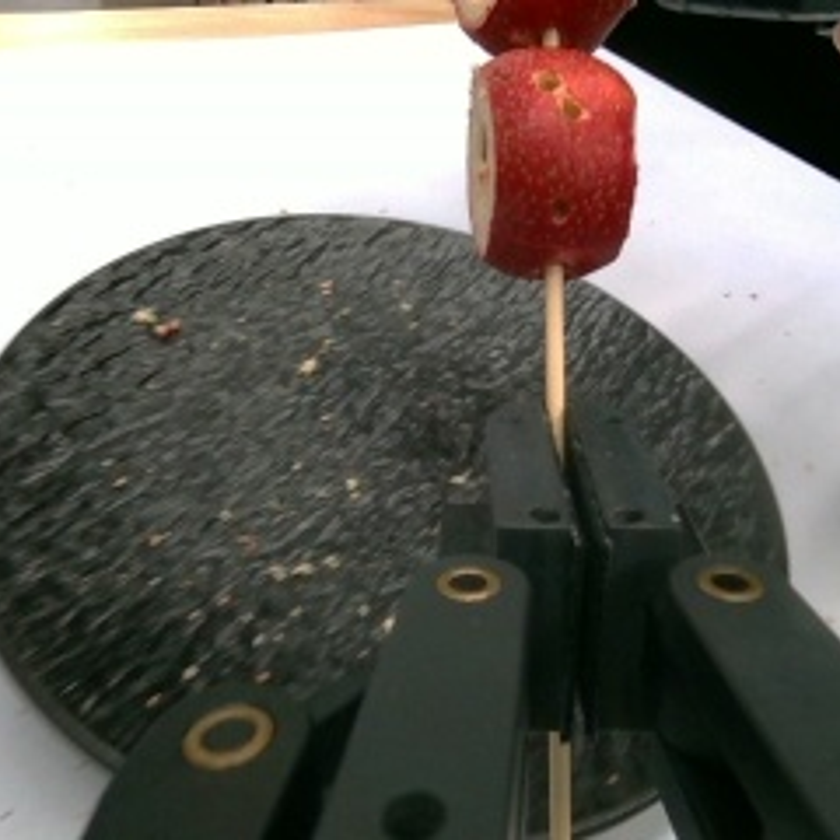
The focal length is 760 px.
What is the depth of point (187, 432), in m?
0.197
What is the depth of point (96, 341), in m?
0.204
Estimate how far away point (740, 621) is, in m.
0.065
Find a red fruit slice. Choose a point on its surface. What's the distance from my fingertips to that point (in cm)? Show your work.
Where the fingertips would meet: at (541, 471), depth ≈ 11.4 cm
Red fruit slice: at (551, 148), depth ≈ 9.4 cm
Forward = object depth - fingertip depth = 9.4 - 11.4 = -2.0 cm
Right of the fingertips ≈ 0.0 cm
Down from the fingertips ≈ -4.1 cm
Total distance = sqrt(forward^2 + right^2 + down^2) = sqrt((-2.0)^2 + 0.0^2 + (-4.1)^2) = 4.6 cm
